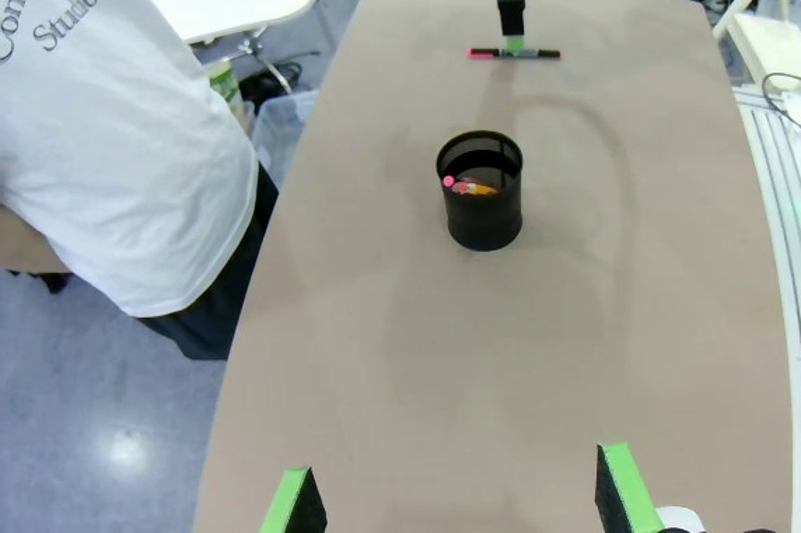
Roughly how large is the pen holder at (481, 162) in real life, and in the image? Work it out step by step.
True size ~ 12.4 cm
Edges: (479, 130), (479, 249)
Apparent size = 249 - 130 = 119 px
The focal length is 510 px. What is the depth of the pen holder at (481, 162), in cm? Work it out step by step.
Depth = focal length * true size / apparent size = 510 * 12.4 / 119 = 53.1 cm
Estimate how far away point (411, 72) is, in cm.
66.1
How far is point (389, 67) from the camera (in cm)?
66.9
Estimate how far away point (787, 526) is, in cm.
39.6
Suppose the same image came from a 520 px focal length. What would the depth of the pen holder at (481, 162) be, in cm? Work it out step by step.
Depth = focal length * true size / apparent size = 520 * 12.4 / 119 = 54.2 cm
